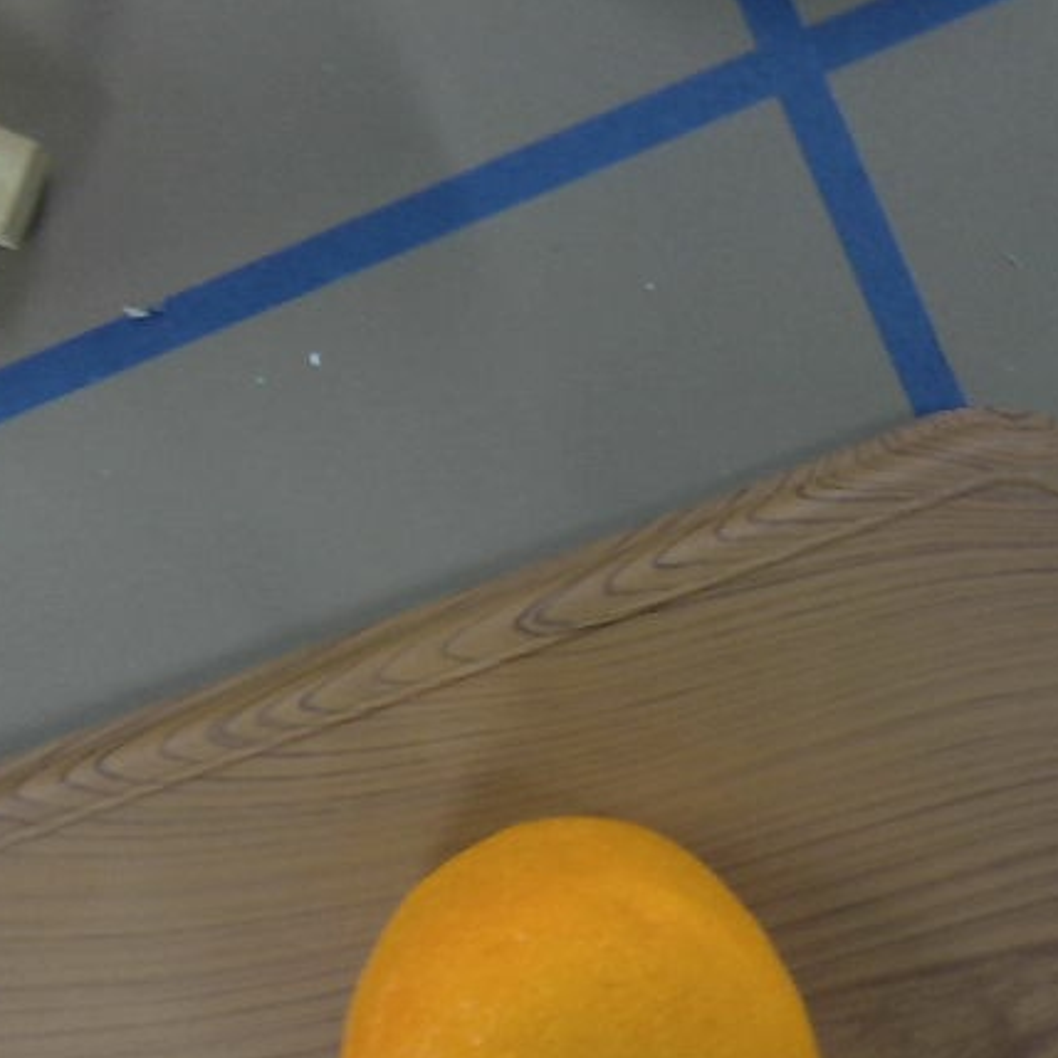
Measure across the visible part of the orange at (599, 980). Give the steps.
Actual span ≈ 6.3 cm
Opposite edges: (359, 980), (789, 980)
Span in the image = 789 - 359 = 430 px
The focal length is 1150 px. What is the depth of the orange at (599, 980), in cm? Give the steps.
Depth = focal length × actual span / span in the image = 1150 × 6.3 / 430 = 16.8 cm
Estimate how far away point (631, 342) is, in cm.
22.3
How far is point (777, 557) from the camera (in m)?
0.208
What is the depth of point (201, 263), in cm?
22.5
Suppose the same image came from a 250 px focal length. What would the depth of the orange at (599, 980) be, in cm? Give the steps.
Depth = focal length × actual span / span in the image = 250 × 6.3 / 430 = 3.7 cm
